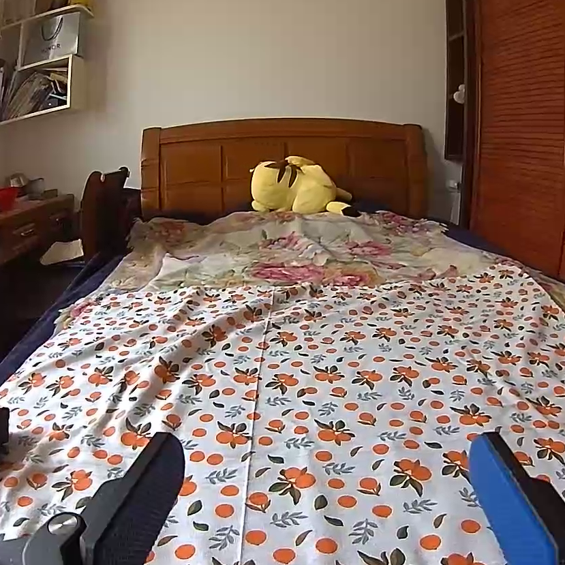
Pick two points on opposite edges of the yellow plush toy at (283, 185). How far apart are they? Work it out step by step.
Real size ~ 36.8 cm
Endpoints: (250, 185), (336, 185)
Size in the image = 336 - 250 = 86 px
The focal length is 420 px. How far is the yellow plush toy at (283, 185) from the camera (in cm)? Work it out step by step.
Distance = focal length * real size / size in the image = 420 * 36.8 / 86 = 179.7 cm
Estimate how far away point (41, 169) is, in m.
1.717
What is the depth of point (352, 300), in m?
0.958
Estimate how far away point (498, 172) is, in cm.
153.4
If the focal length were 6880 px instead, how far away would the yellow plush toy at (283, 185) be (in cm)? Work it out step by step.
Distance = focal length * real size / size in the image = 6880 * 36.8 / 86 = 2944.0 cm
